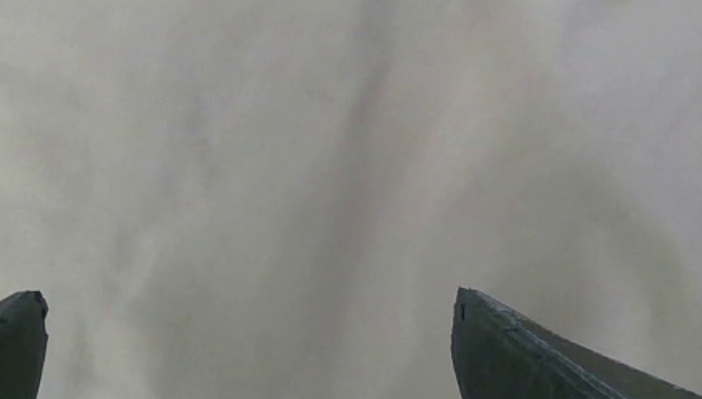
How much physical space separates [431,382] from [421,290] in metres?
0.024

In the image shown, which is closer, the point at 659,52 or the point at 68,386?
the point at 68,386

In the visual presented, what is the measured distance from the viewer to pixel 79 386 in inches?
7.09

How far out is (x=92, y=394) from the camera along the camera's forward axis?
180 mm

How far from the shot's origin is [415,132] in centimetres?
19.4

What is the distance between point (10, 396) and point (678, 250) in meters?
0.167

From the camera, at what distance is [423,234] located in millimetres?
191

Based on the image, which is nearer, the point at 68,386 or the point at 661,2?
the point at 68,386

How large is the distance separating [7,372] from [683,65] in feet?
0.604

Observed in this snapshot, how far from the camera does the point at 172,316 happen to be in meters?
0.184

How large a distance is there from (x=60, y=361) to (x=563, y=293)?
5.39 inches

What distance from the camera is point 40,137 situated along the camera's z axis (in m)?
0.187

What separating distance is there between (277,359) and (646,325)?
97 mm

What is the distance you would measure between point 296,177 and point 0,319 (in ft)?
0.304

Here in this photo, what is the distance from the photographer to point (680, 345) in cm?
19.2

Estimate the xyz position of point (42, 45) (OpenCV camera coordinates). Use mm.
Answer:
(-88, -44, 190)

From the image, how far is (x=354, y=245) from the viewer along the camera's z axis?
7.46 inches

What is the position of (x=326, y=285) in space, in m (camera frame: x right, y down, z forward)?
(-0.007, 0.023, 0.188)

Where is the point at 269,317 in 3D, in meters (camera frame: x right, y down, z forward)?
(-0.023, 0.032, 0.186)

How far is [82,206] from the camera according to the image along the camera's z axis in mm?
185
